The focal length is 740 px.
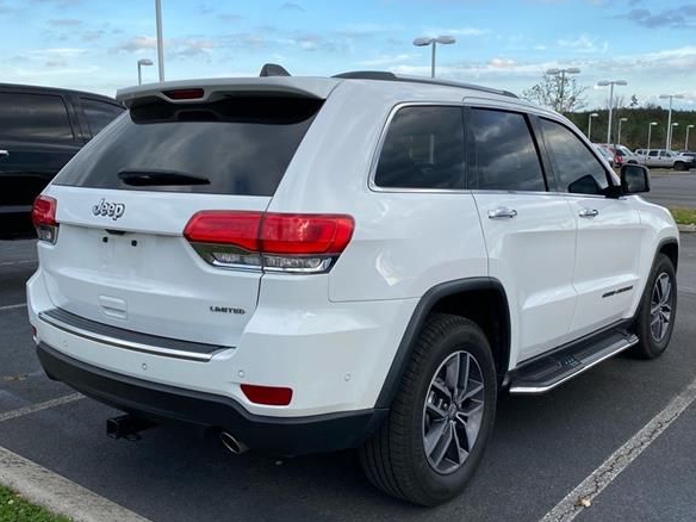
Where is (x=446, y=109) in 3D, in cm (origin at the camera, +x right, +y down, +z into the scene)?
(46, -72, 347)

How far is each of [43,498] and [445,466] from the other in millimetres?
1729

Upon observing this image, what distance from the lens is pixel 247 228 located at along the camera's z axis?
264 centimetres

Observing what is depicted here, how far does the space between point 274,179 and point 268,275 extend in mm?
376

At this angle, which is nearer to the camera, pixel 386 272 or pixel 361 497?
pixel 386 272

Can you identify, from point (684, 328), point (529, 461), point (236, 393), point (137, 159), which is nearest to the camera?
point (236, 393)

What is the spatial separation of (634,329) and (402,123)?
9.81ft

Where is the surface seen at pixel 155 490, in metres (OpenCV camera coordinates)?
(-0.90, 1.07, 3.44)

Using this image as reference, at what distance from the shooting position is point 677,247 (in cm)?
578

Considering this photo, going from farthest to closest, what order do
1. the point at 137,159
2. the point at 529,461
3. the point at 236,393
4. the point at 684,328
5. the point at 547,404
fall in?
the point at 684,328
the point at 547,404
the point at 529,461
the point at 137,159
the point at 236,393

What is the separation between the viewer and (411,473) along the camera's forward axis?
9.95ft

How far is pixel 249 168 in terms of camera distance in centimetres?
281

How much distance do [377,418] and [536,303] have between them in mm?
1315

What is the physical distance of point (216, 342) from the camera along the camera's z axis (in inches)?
108

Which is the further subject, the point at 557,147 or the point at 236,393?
the point at 557,147

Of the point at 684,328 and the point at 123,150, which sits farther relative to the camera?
the point at 684,328

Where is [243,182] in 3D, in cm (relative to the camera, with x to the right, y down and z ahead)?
(-39, -29, 277)

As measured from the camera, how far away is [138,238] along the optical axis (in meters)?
2.94

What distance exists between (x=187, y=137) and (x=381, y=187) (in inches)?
33.4

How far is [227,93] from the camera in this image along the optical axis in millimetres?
3003

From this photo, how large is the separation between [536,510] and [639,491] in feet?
1.79

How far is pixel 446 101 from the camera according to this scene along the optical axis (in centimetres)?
347

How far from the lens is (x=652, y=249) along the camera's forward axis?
5.18 m
